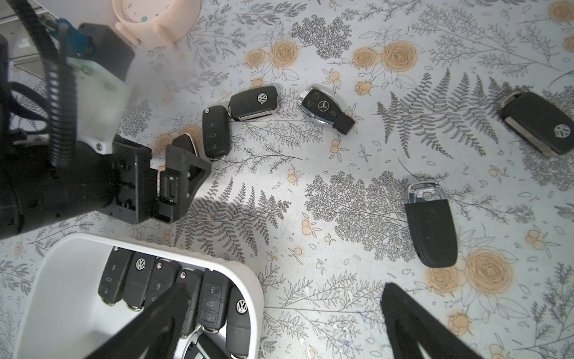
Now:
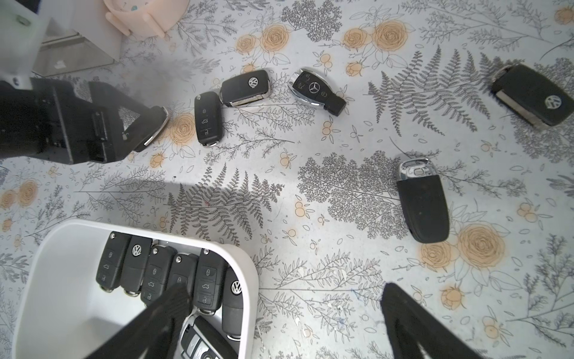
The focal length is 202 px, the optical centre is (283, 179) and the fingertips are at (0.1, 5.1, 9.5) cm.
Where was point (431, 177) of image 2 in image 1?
[439, 201]
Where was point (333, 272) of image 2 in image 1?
[339, 293]
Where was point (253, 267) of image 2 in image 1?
[258, 285]
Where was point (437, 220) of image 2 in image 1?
[445, 245]
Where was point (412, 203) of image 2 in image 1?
[419, 227]
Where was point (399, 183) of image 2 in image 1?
[407, 205]
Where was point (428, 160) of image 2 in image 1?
[437, 184]
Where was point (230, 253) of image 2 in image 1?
[235, 273]
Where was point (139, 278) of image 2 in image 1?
[142, 292]
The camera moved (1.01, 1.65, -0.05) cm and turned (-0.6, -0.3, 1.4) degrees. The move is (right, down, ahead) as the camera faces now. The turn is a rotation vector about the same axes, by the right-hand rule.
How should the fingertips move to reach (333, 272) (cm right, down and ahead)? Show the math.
In image 1: (339, 293)
Lens distortion: small, but non-square pixels can throw off triangulation
Estimated depth ≈ 21.8 cm
Right of the camera ≈ 5.3 cm
Down from the camera ≈ 9.4 cm
Offset = (right, down, depth) - fingertips = (5.3, 9.4, 21.8) - (0.1, 5.1, 9.5) = (5.2, 4.3, 12.3) cm
Between the fingers? no
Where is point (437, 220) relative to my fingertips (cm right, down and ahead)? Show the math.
In image 1: (445, 245)
Lens distortion: small, but non-square pixels can throw off triangulation
Estimated depth ≈ 19.5 cm
Right of the camera ≈ 14.9 cm
Down from the camera ≈ 3.7 cm
Offset = (right, down, depth) - fingertips = (14.9, 3.7, 19.5) - (0.1, 5.1, 9.5) = (14.8, -1.4, 10.0) cm
Between the fingers? no
